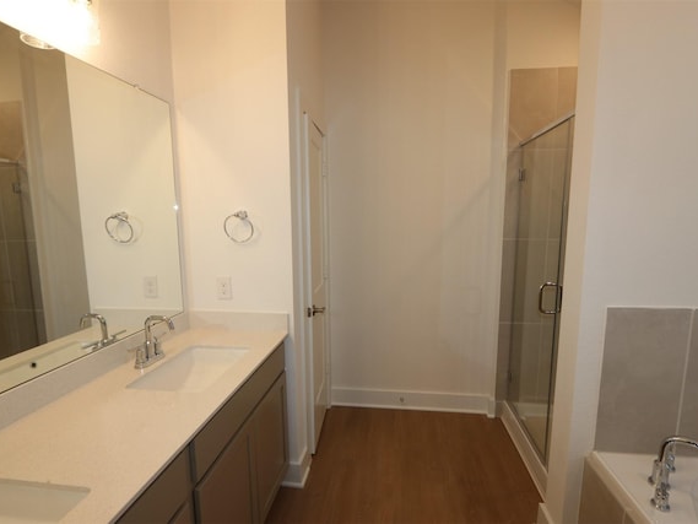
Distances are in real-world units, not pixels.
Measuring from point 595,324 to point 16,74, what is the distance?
2.22 meters

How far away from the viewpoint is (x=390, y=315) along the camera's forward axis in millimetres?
2735

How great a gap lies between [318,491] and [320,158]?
82.6 inches

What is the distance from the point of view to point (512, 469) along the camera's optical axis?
2096 mm

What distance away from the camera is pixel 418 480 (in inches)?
79.6

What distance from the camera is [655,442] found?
136cm

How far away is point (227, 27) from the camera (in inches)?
68.2

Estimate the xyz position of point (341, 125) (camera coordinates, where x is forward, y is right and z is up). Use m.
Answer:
(2.62, -0.05, 1.03)

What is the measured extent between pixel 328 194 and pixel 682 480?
2.41 metres

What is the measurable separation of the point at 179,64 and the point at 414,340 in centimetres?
235

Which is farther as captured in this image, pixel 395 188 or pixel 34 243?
pixel 395 188

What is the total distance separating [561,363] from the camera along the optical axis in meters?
1.48

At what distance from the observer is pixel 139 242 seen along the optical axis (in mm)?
1685

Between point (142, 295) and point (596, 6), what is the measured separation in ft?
7.34

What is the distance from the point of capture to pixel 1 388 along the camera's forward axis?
106 cm

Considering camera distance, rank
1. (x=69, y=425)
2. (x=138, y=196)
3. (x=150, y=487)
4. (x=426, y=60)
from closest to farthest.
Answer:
(x=150, y=487) < (x=69, y=425) < (x=138, y=196) < (x=426, y=60)

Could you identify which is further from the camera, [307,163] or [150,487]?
[307,163]

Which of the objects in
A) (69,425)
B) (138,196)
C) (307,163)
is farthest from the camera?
(307,163)

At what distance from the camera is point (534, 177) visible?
2.28m

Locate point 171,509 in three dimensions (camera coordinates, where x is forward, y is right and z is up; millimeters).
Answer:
(938, -472, -661)

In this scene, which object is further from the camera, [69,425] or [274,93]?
[274,93]

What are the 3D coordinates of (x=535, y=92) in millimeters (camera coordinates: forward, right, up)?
(2328, 1292, 1169)

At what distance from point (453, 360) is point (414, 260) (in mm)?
853
